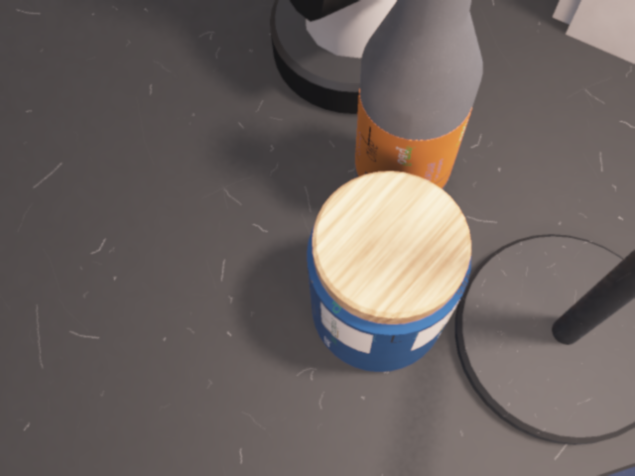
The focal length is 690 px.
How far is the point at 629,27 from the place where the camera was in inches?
18.83

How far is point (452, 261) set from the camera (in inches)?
12.81

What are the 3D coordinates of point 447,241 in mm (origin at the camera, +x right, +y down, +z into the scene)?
(62, 2, 329)

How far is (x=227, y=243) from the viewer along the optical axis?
1.493 ft

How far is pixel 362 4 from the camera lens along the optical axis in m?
0.419

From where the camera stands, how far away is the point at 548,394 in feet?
1.310

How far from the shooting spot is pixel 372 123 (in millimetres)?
356

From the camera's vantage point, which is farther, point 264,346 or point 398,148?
point 264,346

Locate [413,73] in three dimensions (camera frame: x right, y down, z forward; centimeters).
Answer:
(4.3, -7.5, 31.3)

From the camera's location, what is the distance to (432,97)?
32.1 cm

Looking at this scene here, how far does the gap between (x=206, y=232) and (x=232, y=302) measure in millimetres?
53

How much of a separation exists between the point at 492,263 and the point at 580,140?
0.122 metres

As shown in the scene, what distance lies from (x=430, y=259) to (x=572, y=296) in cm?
14.3

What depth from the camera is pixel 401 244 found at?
32.9 centimetres

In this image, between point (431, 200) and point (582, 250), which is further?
point (582, 250)

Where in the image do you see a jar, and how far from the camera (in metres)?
(386, 269), 0.324 metres

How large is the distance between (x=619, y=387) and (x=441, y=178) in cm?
16.0

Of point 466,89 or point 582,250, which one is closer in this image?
point 466,89
